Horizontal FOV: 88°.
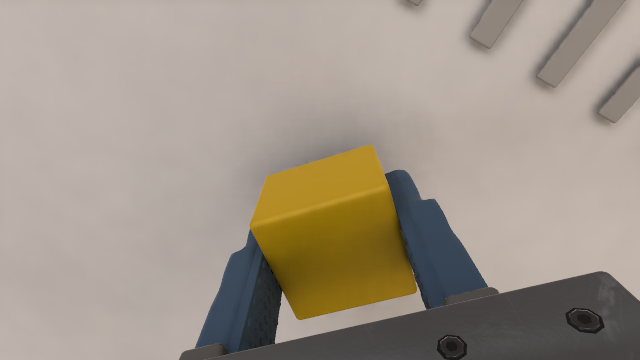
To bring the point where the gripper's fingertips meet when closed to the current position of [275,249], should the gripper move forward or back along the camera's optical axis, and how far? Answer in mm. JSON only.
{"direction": "back", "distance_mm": 35}

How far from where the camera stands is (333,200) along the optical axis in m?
0.111

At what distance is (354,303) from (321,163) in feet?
0.189

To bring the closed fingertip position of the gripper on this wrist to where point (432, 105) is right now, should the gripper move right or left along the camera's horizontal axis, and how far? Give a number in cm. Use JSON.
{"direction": "right", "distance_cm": 5.0}

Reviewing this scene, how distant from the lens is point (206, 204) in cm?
19.4

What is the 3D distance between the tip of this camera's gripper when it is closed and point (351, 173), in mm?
35

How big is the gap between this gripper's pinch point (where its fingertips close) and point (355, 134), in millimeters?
44

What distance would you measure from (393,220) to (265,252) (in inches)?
1.83

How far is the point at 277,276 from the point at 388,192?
2.06 inches

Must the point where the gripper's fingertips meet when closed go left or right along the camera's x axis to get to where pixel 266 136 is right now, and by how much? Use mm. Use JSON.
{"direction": "left", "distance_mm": 35}

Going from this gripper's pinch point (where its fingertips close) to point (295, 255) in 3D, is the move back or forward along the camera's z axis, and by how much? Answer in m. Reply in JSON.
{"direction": "back", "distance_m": 0.034}

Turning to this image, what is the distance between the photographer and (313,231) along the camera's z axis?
4.54 inches

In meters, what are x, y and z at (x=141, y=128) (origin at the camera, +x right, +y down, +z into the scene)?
(-0.093, -0.027, 0.174)

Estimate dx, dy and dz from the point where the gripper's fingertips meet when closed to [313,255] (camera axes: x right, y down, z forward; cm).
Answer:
(-0.9, 1.4, -3.4)

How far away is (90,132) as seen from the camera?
0.576 feet

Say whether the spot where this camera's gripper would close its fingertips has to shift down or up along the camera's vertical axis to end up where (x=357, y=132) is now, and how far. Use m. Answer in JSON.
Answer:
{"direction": "up", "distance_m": 0.038}

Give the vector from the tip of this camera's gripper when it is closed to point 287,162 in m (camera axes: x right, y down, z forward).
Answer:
(-0.024, -0.022, 0.028)

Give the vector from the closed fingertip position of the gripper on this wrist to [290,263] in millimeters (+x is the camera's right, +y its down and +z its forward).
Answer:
(-17, 18, -32)

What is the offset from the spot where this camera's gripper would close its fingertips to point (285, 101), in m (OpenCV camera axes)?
(-0.024, -0.052, 0.014)

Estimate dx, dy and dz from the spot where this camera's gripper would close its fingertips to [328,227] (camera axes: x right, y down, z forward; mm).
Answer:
(-4, 4, -39)
